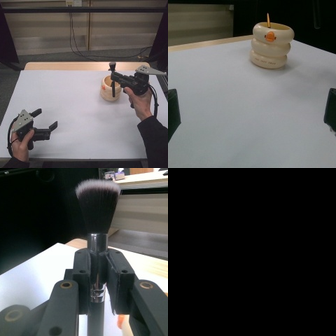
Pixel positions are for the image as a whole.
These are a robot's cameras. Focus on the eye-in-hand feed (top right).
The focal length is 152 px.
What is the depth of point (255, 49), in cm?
37.9
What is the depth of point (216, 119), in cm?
23.1
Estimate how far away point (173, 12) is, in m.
1.405
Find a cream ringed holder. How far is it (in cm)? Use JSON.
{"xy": [270, 46], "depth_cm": 35.6}
